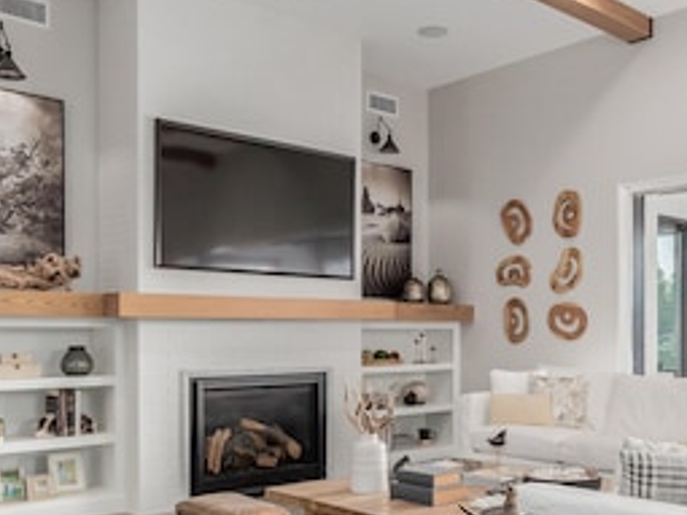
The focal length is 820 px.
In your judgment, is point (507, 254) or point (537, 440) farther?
point (507, 254)

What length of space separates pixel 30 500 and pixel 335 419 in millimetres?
2068

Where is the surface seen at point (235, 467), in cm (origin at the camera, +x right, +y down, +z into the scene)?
(-70, 140, 538)

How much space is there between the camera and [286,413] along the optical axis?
567cm

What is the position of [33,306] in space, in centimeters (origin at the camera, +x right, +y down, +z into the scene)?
(-174, 30, 481)

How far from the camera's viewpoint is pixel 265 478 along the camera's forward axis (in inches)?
215

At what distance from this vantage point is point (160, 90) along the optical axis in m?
5.26

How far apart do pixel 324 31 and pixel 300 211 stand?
4.42 feet

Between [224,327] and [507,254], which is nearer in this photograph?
[224,327]

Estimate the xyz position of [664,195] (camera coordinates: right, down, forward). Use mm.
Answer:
(2406, -450, 6055)

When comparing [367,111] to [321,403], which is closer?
[321,403]

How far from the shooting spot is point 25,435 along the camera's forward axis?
5020 mm

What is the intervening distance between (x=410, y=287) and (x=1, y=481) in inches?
134

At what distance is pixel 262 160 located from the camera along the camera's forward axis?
5668mm

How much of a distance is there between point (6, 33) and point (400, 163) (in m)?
3.26

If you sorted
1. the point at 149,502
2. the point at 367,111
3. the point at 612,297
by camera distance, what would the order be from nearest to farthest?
the point at 149,502 → the point at 612,297 → the point at 367,111

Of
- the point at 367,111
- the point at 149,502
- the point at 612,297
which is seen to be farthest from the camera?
the point at 367,111

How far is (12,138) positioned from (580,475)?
3.82 m

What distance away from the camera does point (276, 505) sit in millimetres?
3539

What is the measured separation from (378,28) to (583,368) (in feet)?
9.58

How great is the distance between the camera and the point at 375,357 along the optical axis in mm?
6631

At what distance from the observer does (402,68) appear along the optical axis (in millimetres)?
7027

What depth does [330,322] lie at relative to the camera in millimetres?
5990
